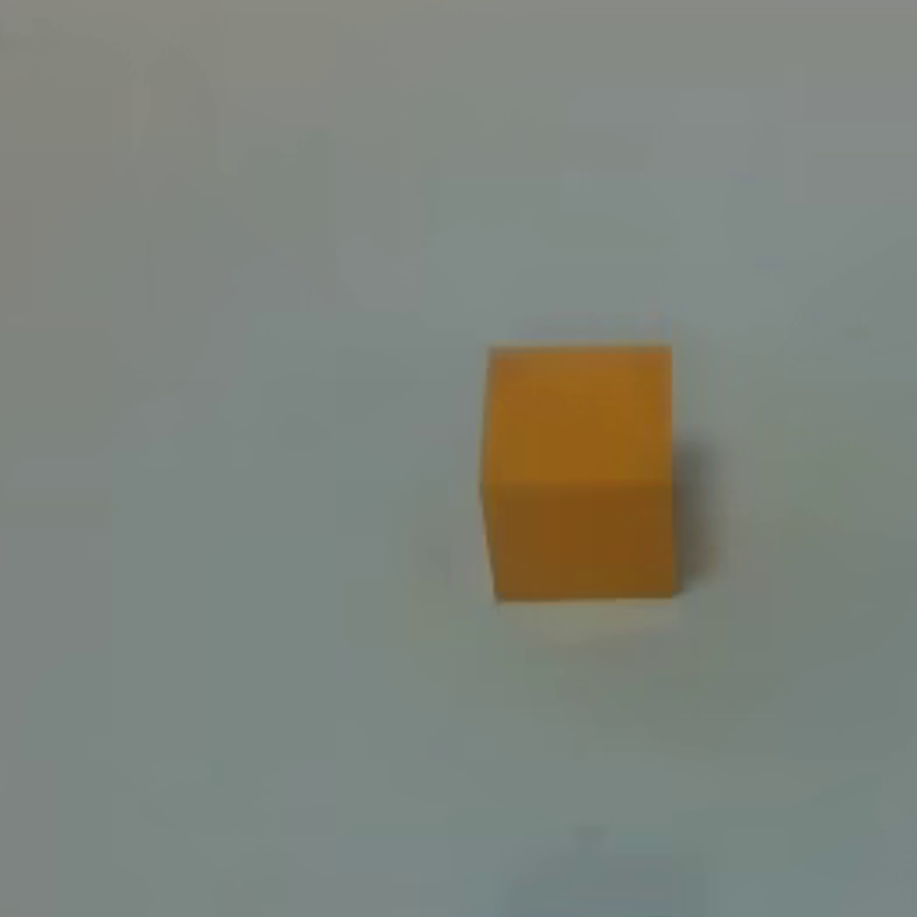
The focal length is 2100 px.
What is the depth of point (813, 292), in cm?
47.9
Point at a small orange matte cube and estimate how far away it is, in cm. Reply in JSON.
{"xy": [579, 460], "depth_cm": 40.6}
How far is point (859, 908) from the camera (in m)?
0.377
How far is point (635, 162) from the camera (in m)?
0.512
